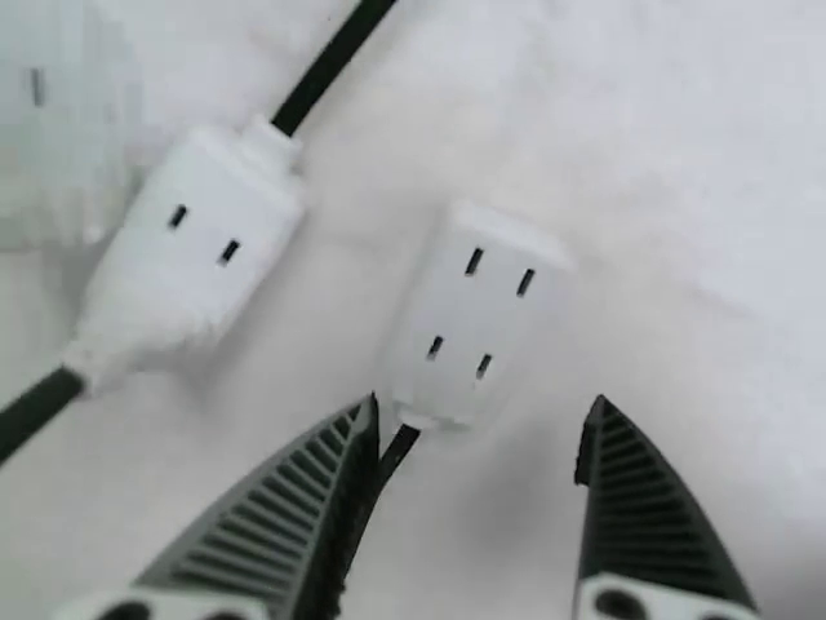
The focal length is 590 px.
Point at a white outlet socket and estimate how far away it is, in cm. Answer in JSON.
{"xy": [480, 300], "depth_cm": 13.9}
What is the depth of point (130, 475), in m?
0.169
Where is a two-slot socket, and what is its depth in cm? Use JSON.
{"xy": [478, 255], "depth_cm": 13.5}
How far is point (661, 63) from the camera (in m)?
0.114
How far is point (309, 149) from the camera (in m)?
0.122
